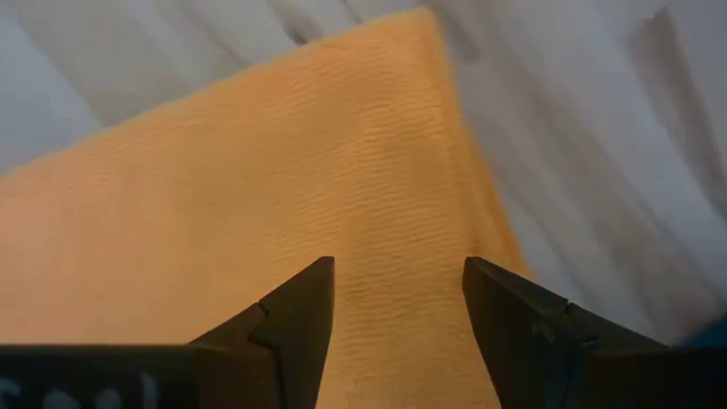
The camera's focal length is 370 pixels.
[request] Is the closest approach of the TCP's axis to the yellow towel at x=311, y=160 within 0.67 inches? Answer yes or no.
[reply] No.
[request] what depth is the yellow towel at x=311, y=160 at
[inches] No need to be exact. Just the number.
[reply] 5
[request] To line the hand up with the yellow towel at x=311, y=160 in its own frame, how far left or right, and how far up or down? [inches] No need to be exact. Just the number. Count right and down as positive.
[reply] [-1, -1]
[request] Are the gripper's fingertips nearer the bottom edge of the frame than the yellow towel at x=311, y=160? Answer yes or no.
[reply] Yes.
